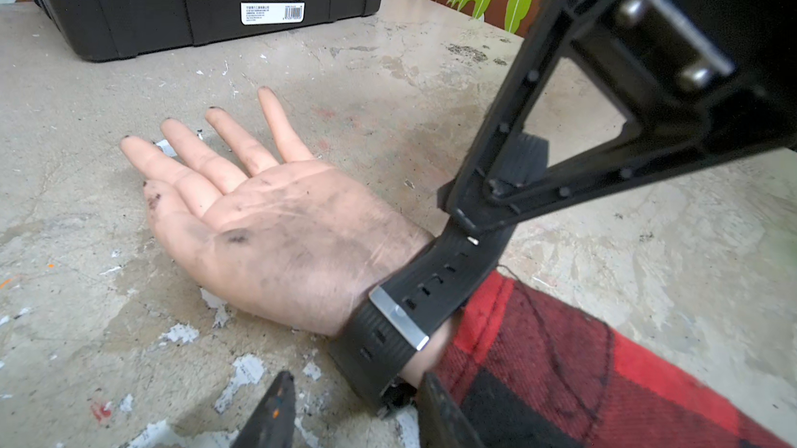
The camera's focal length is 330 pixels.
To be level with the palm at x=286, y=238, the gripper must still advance 0.044 m.
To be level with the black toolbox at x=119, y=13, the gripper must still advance 0.259 m.
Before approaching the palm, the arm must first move 0.028 m to the left and 0.021 m up.
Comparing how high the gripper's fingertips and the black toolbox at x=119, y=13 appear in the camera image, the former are lower.
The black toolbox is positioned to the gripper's left.
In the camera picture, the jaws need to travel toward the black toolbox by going up.
